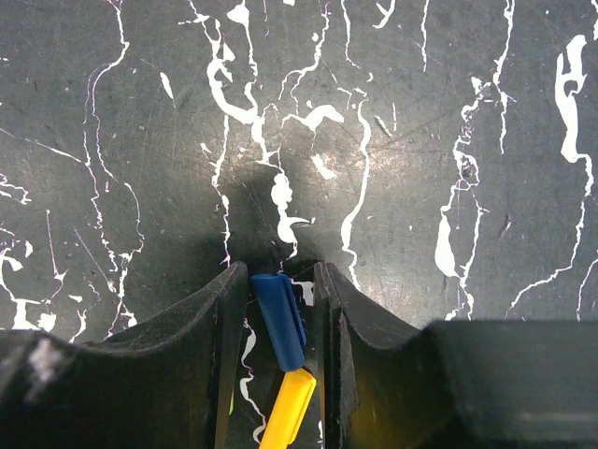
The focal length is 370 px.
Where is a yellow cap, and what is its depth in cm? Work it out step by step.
Location: (297, 385)
Endpoints: (273, 406), (302, 416)
Apparent size = √((302 − 273)² + (416 − 406)²) = 31 px
Actual size ≈ 1.3 cm
Distance from the camera = focal length × actual size / apparent size = 370 × 1.3 / 31 = 15.5 cm
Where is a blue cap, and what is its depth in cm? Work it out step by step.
Location: (273, 289)
Endpoints: (266, 325), (299, 314)
Apparent size = √((299 − 266)² + (325 − 314)²) = 35 px
Actual size ≈ 1.4 cm
Distance from the camera = focal length × actual size / apparent size = 370 × 1.4 / 35 = 14.8 cm
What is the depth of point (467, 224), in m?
0.158
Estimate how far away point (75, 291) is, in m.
0.148
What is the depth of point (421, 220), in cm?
15.7
